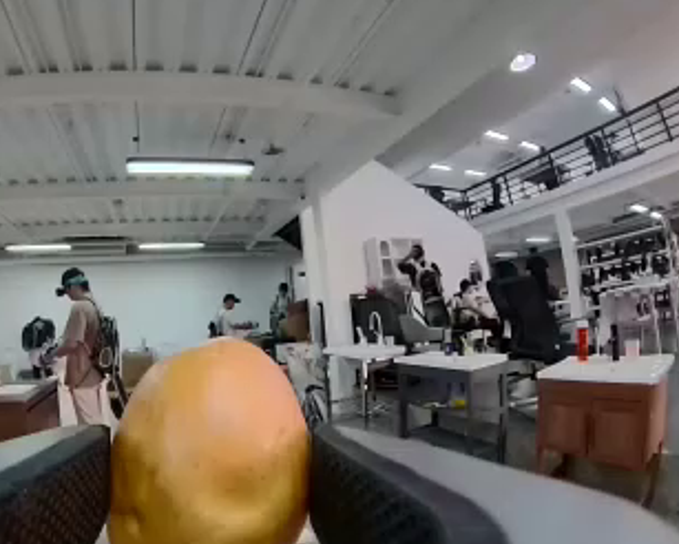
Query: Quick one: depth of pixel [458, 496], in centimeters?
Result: 7 centimeters.
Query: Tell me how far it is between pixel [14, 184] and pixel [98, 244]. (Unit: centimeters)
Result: 155 centimeters.
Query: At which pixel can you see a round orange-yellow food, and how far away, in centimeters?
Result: [211, 456], 7 centimeters
